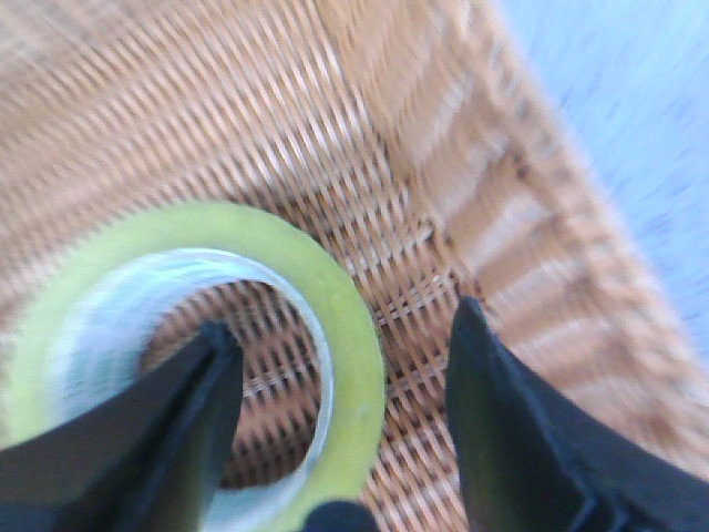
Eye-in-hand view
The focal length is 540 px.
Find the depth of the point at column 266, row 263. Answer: 164 mm
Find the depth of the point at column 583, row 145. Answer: 230 mm
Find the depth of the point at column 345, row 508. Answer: 70 mm
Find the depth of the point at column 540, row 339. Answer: 185 mm
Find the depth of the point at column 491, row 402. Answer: 99 mm
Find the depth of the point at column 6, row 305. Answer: 222 mm
